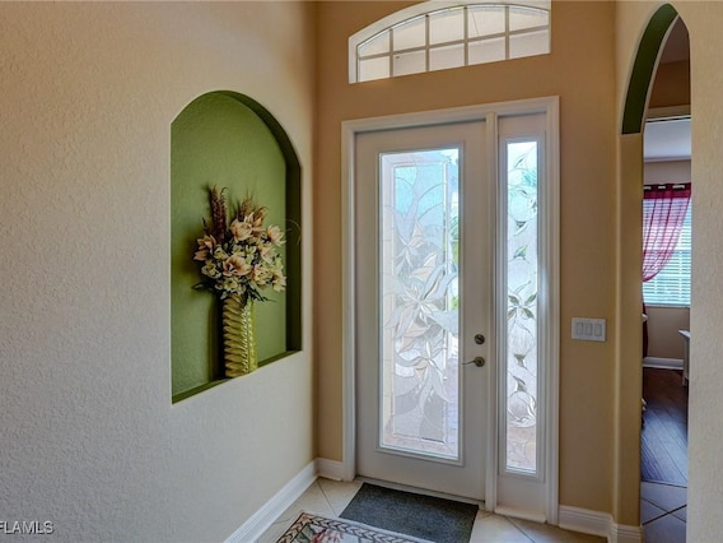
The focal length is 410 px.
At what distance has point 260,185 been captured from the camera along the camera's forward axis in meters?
2.34

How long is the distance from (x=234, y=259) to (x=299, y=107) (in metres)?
1.14

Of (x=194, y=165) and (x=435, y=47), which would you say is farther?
(x=435, y=47)

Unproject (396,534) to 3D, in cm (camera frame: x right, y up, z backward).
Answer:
(18, -136, -214)

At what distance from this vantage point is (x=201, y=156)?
196 cm

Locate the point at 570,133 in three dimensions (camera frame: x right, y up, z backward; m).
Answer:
(1.10, 0.73, -2.15)

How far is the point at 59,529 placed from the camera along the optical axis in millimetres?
1274

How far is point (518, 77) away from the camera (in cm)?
224

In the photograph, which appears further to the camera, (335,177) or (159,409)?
(335,177)

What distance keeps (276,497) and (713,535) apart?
206 centimetres

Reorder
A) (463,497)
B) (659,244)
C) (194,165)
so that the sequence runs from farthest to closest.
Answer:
1. (659,244)
2. (463,497)
3. (194,165)

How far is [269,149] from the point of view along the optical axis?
242 cm

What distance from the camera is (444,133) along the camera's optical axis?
2.44 meters

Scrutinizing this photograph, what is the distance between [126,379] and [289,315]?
1197 millimetres

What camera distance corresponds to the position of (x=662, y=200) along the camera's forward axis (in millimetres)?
5662

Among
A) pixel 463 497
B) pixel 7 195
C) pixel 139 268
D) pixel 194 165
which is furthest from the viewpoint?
pixel 463 497

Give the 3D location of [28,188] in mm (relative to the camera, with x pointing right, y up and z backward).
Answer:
(-938, 235, -1198)

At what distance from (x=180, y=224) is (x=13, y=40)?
0.82 metres

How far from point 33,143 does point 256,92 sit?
3.77 feet

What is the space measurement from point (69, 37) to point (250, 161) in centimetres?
102

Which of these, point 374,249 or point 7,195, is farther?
point 374,249

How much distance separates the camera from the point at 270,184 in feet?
7.97

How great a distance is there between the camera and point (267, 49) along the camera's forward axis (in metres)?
2.22
